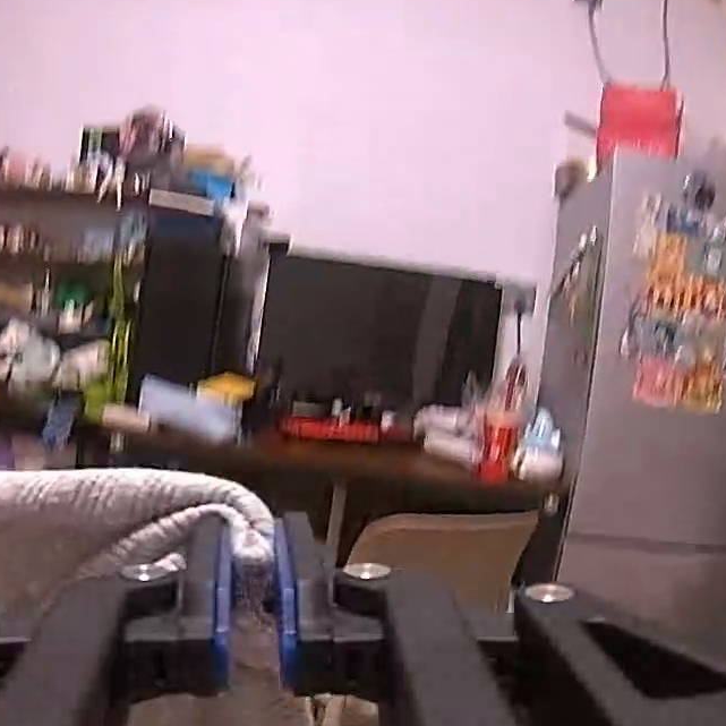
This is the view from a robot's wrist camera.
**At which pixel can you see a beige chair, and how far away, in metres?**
(450, 546), 1.23 m

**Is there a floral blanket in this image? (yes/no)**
no

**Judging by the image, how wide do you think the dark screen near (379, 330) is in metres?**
0.34

